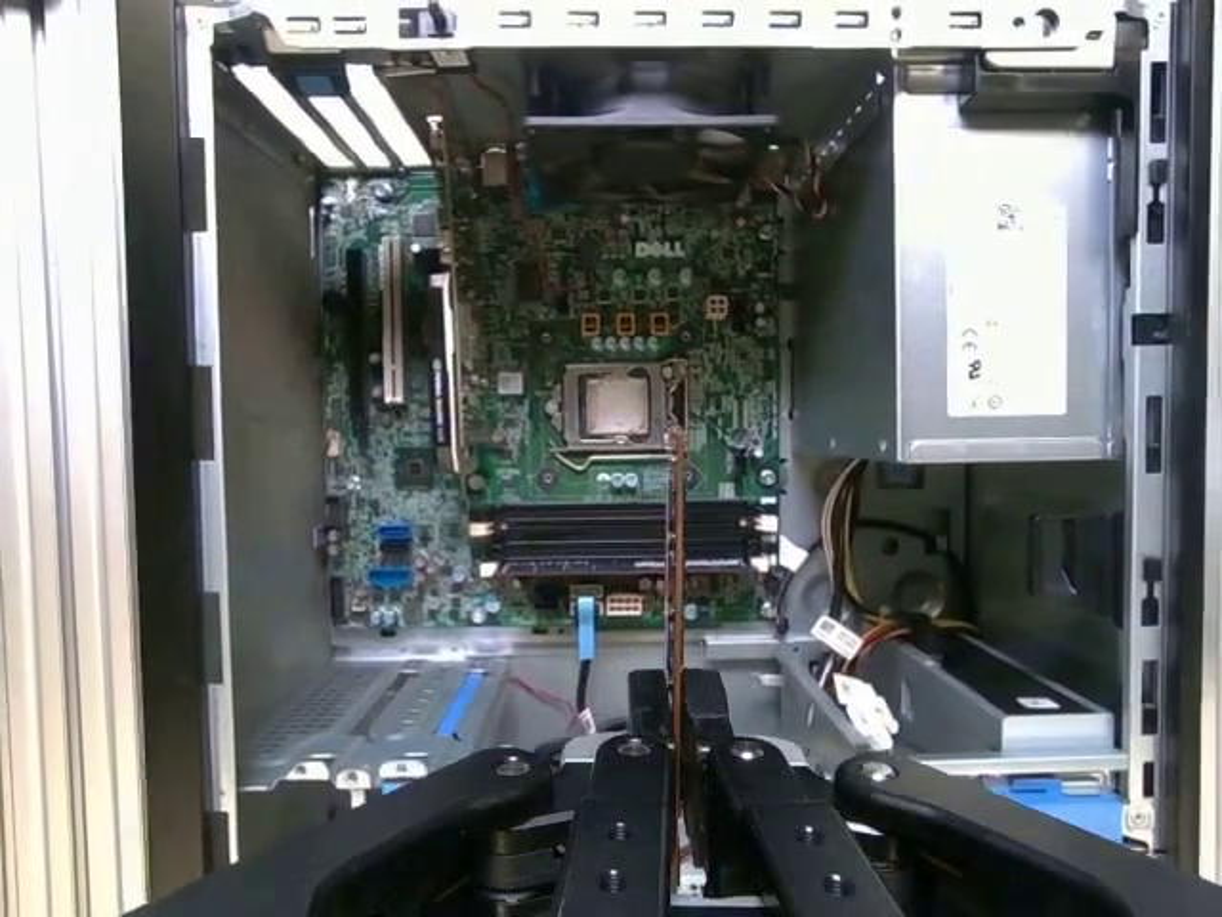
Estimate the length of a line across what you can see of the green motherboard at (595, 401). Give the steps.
True size ≈ 24.3 cm
Edges: (324, 403), (777, 400)
Apparent size = √((777 - 324)² + (403 - 400)²) = 453 px
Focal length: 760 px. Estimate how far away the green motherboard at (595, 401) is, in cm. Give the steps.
Distance from the camera = focal length · true size / apparent size = 760 · 24.3 / 453 = 40.8 cm
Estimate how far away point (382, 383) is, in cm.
39.9
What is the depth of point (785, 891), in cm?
8.0
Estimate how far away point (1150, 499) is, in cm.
25.8
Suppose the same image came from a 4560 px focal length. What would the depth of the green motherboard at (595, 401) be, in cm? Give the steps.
Distance from the camera = focal length · true size / apparent size = 4560 · 24.3 / 453 = 244.6 cm
